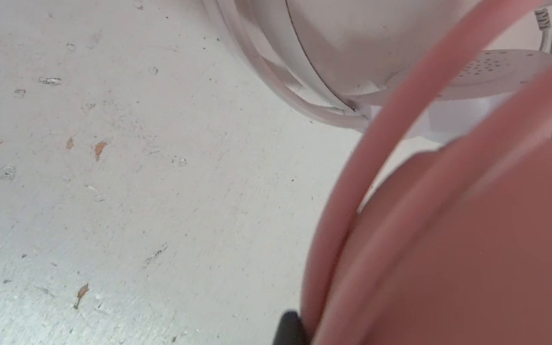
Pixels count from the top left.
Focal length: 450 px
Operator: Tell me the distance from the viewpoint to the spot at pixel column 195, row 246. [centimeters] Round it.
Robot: 25
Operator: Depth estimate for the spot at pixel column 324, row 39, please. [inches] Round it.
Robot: 10
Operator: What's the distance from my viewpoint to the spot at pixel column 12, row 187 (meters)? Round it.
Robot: 0.20
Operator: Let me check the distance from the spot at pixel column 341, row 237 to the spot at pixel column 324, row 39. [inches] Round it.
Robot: 8
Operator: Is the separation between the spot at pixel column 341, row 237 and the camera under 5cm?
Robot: No.
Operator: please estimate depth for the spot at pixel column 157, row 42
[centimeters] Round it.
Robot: 21
